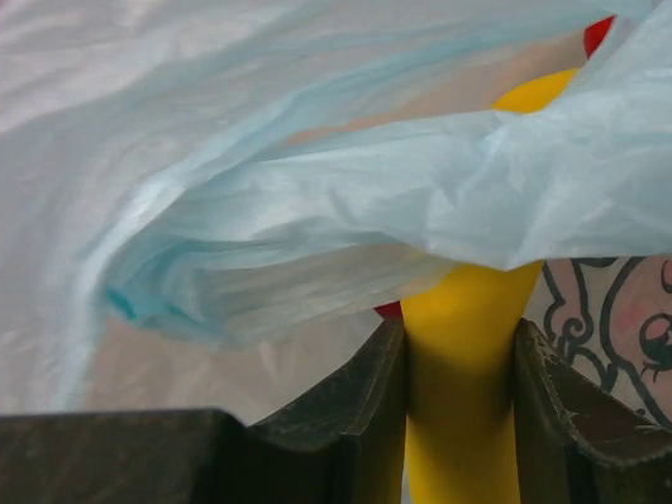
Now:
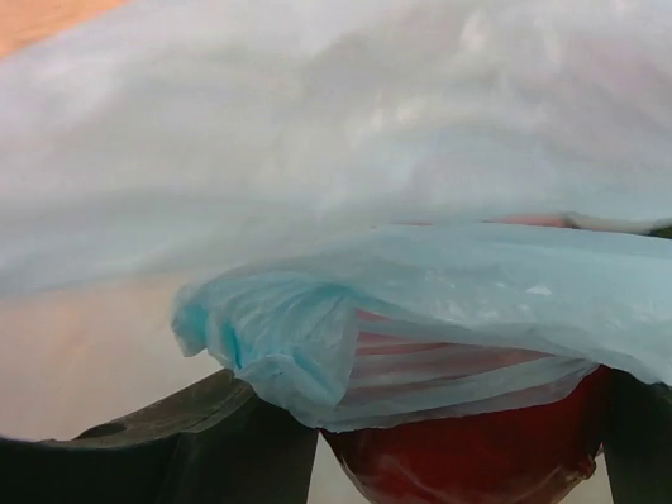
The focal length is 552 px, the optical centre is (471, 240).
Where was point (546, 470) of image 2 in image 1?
moved
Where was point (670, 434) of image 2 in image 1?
on the gripper
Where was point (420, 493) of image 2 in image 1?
moved
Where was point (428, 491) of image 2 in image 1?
moved
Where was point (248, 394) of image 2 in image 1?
on the gripper
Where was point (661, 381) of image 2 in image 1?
on the gripper
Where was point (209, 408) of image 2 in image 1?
on the gripper
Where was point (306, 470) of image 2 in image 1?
on the gripper
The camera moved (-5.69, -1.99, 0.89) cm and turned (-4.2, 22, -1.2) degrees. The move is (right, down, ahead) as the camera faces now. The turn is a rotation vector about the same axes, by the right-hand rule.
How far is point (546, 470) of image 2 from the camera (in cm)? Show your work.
Match in image 1: it moved, so can't triangulate
Estimated depth: about 10.7 cm
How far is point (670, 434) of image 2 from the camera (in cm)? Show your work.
Match in image 1: it moves with the camera, so can't triangulate
Estimated depth: about 9.5 cm
